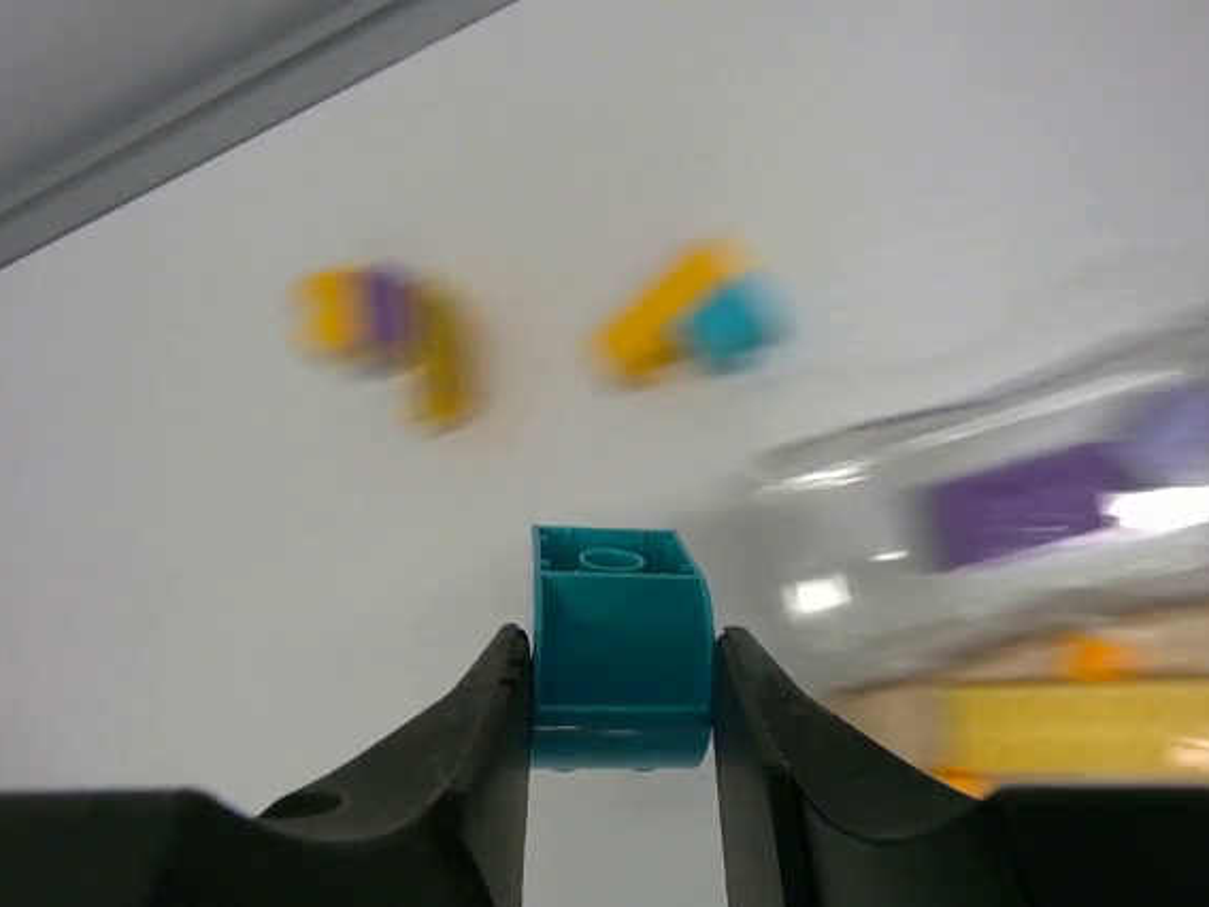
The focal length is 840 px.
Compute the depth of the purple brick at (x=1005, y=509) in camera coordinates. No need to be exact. 31 cm
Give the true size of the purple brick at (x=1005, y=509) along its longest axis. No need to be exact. 7 cm
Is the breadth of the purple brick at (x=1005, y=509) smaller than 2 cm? no
